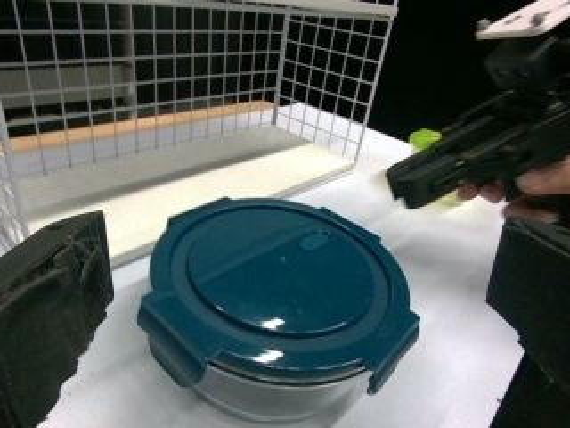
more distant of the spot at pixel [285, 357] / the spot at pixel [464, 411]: The spot at pixel [464, 411].
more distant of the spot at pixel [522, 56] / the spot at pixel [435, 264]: The spot at pixel [435, 264].
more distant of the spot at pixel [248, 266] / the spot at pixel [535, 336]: The spot at pixel [248, 266].
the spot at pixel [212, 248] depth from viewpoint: 0.224 metres.
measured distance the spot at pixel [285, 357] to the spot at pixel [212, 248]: 0.081 metres.
